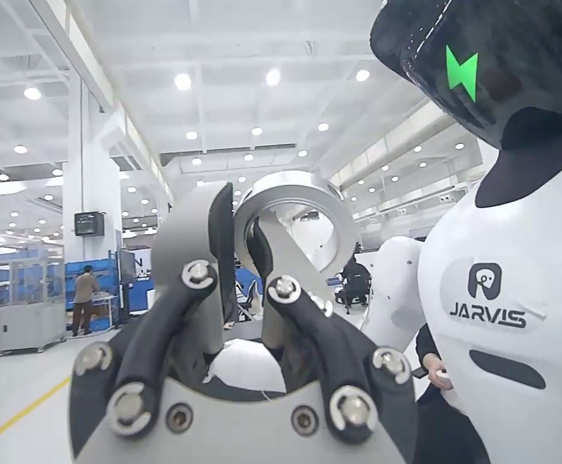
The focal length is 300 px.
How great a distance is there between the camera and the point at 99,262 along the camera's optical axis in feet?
19.32

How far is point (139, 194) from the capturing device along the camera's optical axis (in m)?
7.58

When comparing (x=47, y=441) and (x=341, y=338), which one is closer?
(x=341, y=338)

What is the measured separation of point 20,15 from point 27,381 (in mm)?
4863

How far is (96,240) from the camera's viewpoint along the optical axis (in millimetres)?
5995

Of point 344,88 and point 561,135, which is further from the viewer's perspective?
point 344,88

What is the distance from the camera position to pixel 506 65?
0.28 m

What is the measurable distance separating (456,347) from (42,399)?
13.116 ft

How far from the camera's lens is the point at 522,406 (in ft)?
0.88

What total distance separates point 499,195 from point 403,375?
1.019 feet

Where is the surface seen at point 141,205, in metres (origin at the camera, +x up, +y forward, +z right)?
(0.713, 7.659, -3.798)

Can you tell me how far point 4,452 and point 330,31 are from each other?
6.37 meters

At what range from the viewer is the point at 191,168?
318.91 inches

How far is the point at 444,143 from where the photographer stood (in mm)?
7383

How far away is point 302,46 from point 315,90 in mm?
1238

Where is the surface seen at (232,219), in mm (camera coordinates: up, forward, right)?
(5, 123, -20)

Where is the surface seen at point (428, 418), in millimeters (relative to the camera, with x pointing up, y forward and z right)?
(-658, 1115, 518)

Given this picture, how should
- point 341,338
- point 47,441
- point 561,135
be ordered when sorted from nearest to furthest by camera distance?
1. point 341,338
2. point 561,135
3. point 47,441

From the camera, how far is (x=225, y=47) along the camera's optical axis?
183.80 inches

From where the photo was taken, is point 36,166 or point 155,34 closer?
point 155,34

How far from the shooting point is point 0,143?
5.31 metres

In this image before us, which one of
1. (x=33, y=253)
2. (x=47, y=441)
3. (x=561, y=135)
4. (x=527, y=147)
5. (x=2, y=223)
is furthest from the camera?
(x=2, y=223)

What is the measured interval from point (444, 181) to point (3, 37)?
9255 mm
